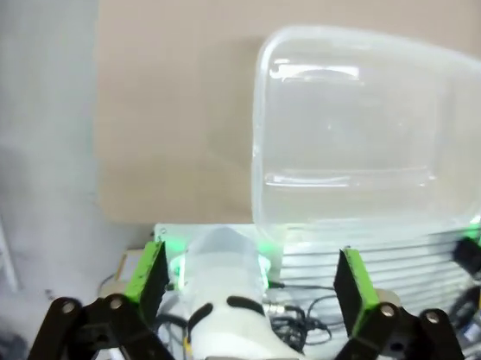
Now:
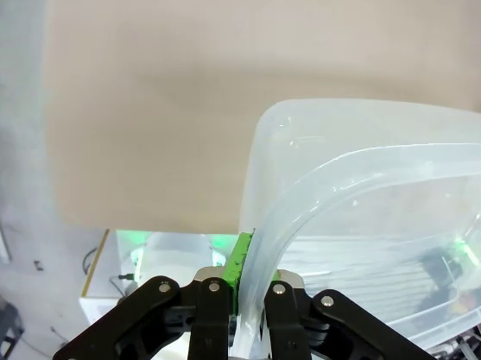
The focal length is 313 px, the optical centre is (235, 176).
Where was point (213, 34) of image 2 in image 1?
[275, 17]
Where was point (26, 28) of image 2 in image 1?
[41, 48]
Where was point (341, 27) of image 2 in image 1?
[385, 15]
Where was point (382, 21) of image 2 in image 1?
[418, 11]
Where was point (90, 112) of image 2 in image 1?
[148, 92]
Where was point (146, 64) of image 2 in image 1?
[210, 43]
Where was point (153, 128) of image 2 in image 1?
[215, 108]
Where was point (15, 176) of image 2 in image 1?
[28, 201]
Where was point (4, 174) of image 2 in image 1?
[16, 199]
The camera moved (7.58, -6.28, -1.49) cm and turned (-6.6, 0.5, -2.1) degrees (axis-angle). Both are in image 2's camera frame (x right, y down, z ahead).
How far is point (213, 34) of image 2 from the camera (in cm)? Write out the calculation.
Match in image 1: (275, 17)
Lens distortion: too large to triangulate
Depth by eye ≈ 32.3 cm
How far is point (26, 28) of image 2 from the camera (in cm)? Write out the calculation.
Match in image 1: (41, 48)
Lens distortion: too large to triangulate
Depth by eye ≈ 99.2 cm
